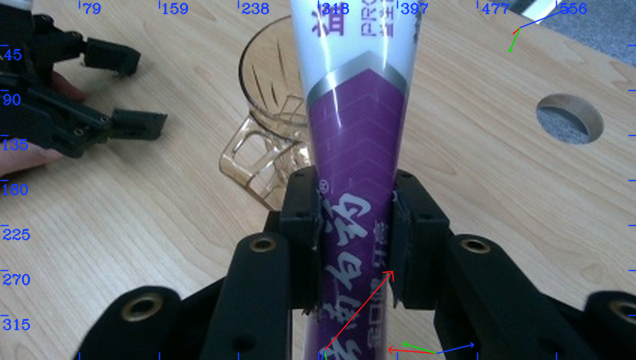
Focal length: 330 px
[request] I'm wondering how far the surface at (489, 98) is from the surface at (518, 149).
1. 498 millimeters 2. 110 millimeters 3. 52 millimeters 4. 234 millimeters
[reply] 3
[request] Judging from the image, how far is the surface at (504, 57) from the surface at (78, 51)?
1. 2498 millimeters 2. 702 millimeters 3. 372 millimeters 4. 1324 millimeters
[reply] 3
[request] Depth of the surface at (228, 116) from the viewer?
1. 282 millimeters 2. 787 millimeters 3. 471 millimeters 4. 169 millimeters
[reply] 1
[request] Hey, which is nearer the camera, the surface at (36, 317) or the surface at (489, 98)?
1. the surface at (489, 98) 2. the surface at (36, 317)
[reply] 2
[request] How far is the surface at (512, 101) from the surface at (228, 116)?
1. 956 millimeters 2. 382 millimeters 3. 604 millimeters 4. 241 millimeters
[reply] 4
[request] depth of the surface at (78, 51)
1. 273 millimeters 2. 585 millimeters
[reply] 1
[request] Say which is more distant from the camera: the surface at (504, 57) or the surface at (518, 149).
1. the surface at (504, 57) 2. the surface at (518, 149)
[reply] 1
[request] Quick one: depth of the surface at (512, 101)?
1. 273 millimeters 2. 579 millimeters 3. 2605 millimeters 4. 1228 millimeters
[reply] 1
